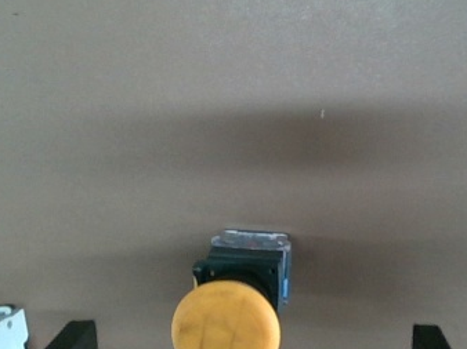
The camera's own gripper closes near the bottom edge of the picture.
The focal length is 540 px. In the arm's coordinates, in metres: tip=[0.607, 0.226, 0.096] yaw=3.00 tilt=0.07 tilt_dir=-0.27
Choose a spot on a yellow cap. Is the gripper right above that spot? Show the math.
Yellow cap: at (225, 324)
Where the gripper would land: (269, 302)
Offset right in the picture ≈ -0.015 m
Offset up in the picture ≈ -0.007 m
Picture right, in the arm's axes = (cos(yaw), sin(yaw)) = (cos(3.00), sin(3.00)) = (-0.990, 0.141)
Picture up, in the arm's axes = (-sin(yaw), cos(yaw)) = (-0.141, -0.990)
Move = offset right * picture right + offset up * picture up = -0.015 * (-0.990, 0.141) + (-0.007) * (-0.141, -0.990) = (0.016, 0.005) m
New position = tip + move = (0.607, 0.226) + (0.016, 0.005) = (0.623, 0.231) m
Length of the move = sqrt(0.016^2 + 0.005^2) = 0.017 m
Lined up (within 0.02 m)? 0.017 < 0.02, so yes
